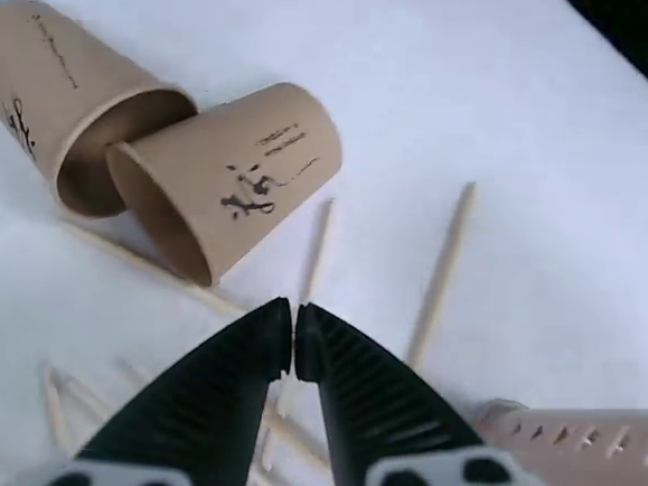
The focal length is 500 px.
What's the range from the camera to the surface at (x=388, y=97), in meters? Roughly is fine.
0.30 meters
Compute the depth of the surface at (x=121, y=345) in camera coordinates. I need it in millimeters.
229 millimeters
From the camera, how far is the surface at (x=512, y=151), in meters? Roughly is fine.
0.31 meters
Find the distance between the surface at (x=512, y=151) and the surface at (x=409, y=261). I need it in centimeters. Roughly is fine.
10 centimeters
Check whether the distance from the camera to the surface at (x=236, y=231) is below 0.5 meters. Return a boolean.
true
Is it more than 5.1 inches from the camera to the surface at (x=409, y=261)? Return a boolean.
true
